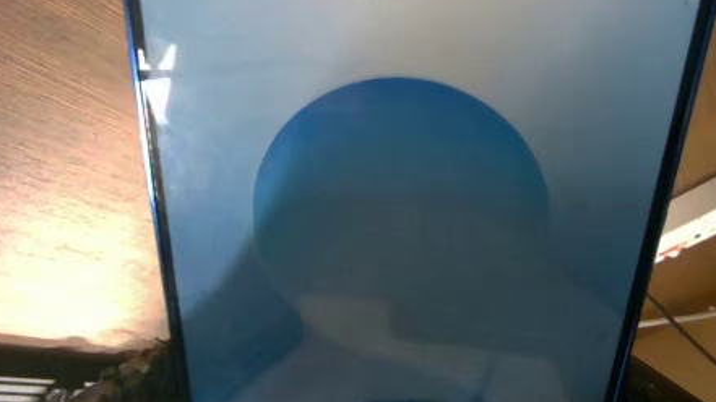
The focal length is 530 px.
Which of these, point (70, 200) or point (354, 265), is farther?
point (70, 200)

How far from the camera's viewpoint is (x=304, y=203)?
77 millimetres

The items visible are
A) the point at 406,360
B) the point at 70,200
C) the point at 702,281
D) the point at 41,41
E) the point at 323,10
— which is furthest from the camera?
the point at 702,281

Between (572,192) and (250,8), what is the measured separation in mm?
49

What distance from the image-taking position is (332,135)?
0.073 meters

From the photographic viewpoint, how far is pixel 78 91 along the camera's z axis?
0.224 meters

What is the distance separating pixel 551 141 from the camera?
0.227 ft

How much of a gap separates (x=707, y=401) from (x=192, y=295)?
0.829 meters

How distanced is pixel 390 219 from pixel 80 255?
28.9 centimetres

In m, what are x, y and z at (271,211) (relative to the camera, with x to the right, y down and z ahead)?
(-0.012, 0.001, 0.078)

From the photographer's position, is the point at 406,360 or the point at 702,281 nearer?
the point at 406,360

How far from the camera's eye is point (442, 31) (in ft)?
0.214

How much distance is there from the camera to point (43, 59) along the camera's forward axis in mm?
209

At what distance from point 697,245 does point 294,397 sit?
542 mm

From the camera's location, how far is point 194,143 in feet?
0.246

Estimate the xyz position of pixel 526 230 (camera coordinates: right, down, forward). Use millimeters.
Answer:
(25, 4, 75)

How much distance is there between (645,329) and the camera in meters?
0.744

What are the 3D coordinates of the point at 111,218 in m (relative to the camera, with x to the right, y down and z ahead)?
(-0.131, 0.009, 0.293)

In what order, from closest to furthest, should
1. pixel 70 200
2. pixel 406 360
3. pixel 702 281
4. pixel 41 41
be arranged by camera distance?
pixel 406 360 < pixel 41 41 < pixel 70 200 < pixel 702 281

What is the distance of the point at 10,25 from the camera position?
19.6 centimetres

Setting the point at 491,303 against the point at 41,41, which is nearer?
the point at 491,303
